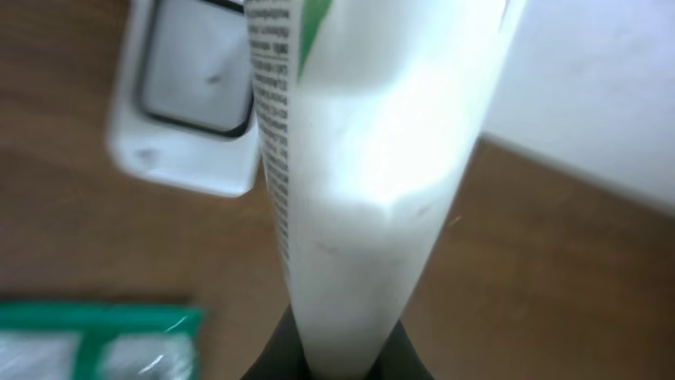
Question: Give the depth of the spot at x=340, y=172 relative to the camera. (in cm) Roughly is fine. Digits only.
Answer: 5

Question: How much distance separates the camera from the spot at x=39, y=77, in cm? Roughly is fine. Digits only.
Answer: 25

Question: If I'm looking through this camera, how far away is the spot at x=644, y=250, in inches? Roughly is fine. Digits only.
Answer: 16

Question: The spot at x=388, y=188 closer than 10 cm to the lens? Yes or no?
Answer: Yes.

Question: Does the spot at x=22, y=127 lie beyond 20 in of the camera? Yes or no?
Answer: No.

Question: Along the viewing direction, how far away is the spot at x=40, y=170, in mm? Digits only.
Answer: 241

